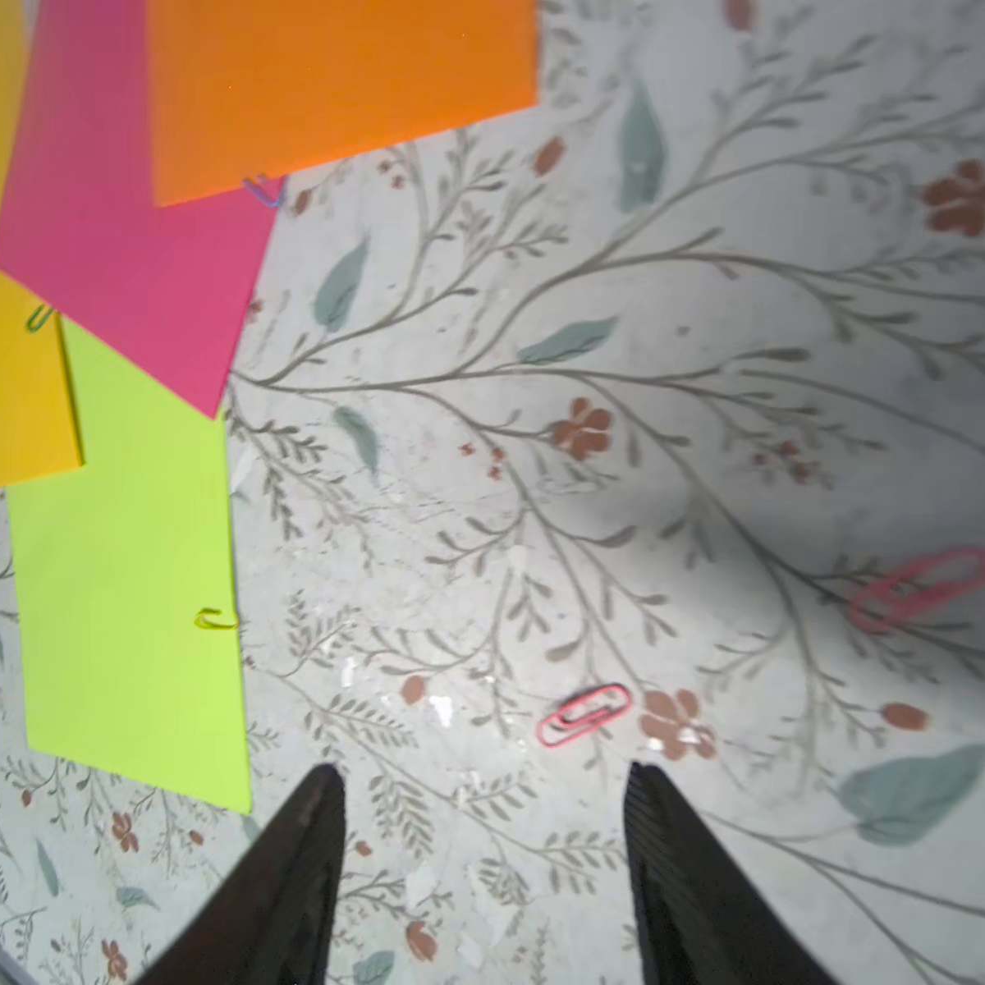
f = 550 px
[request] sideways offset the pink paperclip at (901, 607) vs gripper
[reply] 8.9 cm to the right.
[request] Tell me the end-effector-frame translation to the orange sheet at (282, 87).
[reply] 6.9 cm to the left / 11.5 cm up / 15.0 cm forward.
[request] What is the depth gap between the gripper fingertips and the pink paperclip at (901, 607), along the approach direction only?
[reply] 3.5 cm.
